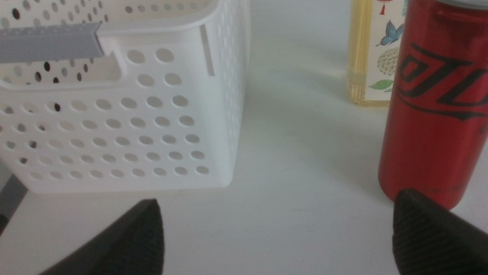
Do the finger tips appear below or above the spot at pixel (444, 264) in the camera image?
The finger tips appear above the spot at pixel (444, 264) in the camera image.
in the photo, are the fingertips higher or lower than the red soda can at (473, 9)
In the photo, the fingertips appear lower than the red soda can at (473, 9).
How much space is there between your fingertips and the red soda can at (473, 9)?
118 mm away.
